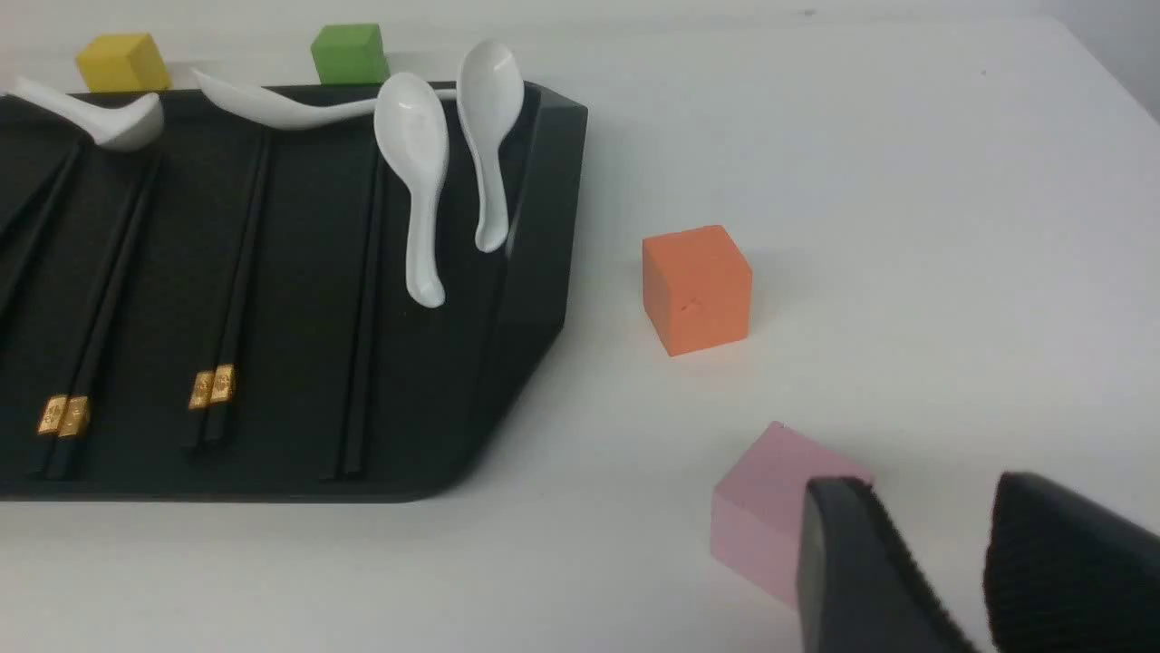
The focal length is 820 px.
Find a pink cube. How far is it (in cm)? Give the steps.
Position in the image: (770, 516)
Edge pixels: (738, 574), (819, 443)
Size in pixels = √((819 − 738)² + (574 − 443)²) = 154 px
True size ≈ 4.8 cm
Distance = focal length × true size ÷ size in pixels = 820 × 4.8 ÷ 154 = 25.6 cm
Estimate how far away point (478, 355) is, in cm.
33.1
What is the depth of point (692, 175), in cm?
43.8
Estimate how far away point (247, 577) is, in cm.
28.1
